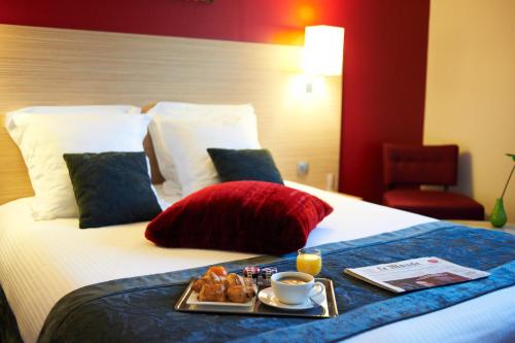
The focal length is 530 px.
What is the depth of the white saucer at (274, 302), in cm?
145.4
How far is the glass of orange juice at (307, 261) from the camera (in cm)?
167.1
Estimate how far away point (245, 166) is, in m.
2.721
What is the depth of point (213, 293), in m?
1.440
